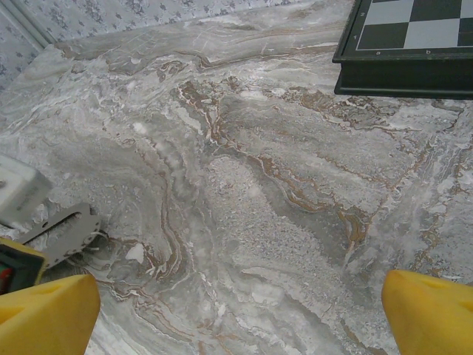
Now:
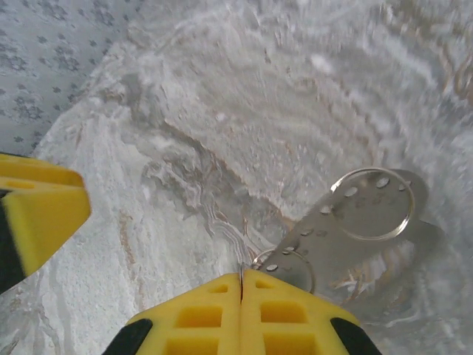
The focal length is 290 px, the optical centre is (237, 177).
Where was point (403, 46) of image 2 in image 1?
[186, 113]
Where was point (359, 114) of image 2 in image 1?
[161, 157]
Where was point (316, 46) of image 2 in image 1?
[137, 116]
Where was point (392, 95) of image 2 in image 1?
[179, 143]
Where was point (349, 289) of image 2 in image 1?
[150, 273]
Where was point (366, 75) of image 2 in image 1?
[166, 133]
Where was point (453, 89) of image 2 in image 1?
[210, 135]
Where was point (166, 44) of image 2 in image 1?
[23, 124]
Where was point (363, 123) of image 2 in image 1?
[162, 163]
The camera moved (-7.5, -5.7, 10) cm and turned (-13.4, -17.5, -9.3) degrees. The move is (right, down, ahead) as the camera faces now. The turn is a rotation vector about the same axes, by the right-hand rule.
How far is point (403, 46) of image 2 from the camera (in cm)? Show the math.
Match in image 1: (186, 113)
Lens distortion: small
With the camera's turn undone = (186, 113) rotated by (13.4, 17.5, 9.3) degrees = (293, 36)
Shift in x = 293 - 403 = -110 px
Pixels from centre = 293 - 237 = 56 px
Depth = (focal length × move right - pixels from centre × move ahead) / shift = (290 × (-7.5) - 56 × 10) / (-110) = (-2175 - 560) / (-110) = -2735 / (-110) = 24.9 cm
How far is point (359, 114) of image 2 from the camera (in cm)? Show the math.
Match in image 1: (161, 157)
Lens distortion: small
With the camera's turn undone = (161, 157) rotated by (13.4, 17.5, 9.3) degrees = (260, 83)
Shift in x = 260 - 359 = -99 px
Pixels from centre = 260 - 237 = 23 px
Depth = (focal length × move right - pixels from centre × move ahead) / shift = (290 × (-7.5) - 23 × 10) / (-99) = (-2175 - 230) / (-99) = -2405 / (-99) = 24.3 cm
